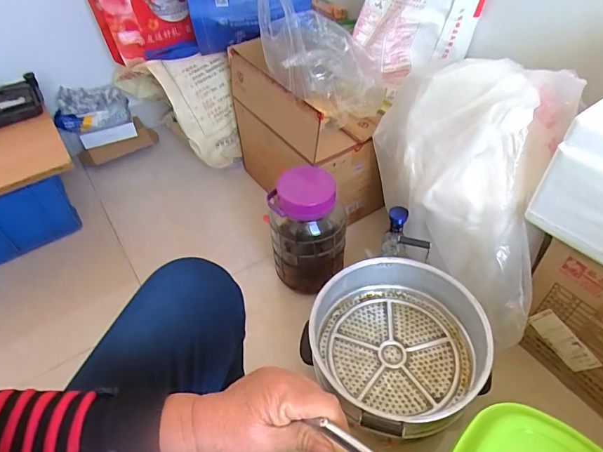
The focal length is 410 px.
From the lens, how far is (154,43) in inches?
47.60

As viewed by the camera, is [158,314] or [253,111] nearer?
[158,314]

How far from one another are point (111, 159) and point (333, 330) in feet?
3.439

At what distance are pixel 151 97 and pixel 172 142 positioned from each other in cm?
17.3

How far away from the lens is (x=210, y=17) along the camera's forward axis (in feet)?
3.537

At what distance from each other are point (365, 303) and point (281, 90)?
52.4 cm

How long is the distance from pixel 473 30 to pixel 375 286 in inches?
26.56

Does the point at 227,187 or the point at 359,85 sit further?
the point at 227,187

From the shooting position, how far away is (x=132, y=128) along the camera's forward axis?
4.638ft

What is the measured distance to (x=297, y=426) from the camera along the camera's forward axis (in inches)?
13.78

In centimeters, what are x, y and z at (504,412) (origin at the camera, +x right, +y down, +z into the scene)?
(30.4, 27.9, 60.8)

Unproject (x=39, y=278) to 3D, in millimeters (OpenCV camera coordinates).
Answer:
(-726, 145, 1142)

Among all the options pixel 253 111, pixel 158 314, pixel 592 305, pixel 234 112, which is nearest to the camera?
pixel 158 314

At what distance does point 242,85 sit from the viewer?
1.081 m

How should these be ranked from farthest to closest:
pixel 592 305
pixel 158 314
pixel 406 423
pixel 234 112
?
pixel 234 112, pixel 592 305, pixel 406 423, pixel 158 314

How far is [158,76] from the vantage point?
1188 mm

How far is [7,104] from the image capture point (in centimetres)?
117.4

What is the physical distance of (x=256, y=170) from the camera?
132.2cm

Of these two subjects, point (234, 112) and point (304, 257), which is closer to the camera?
point (304, 257)

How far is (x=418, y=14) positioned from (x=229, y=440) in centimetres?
97.5

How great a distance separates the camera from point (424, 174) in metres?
0.826

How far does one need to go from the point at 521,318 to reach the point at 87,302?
1105 mm

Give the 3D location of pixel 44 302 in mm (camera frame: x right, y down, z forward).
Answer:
(-707, 210, 1133)
